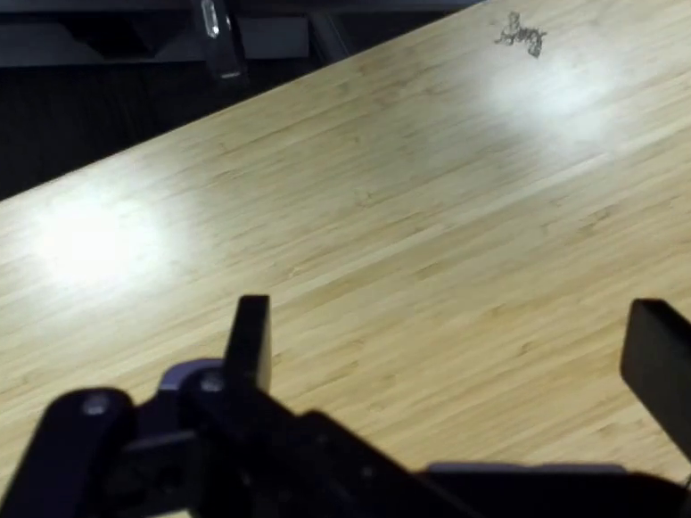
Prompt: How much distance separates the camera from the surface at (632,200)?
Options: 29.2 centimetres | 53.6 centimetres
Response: 53.6 centimetres

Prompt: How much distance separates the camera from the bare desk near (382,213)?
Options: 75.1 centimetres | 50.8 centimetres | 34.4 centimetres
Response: 50.8 centimetres

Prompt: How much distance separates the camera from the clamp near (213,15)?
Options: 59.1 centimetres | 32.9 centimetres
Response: 32.9 centimetres

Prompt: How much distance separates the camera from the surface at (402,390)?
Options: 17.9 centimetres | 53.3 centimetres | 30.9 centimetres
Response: 53.3 centimetres

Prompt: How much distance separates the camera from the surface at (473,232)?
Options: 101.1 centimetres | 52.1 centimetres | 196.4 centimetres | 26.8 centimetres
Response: 52.1 centimetres

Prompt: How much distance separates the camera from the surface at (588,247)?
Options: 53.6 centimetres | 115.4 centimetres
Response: 53.6 centimetres

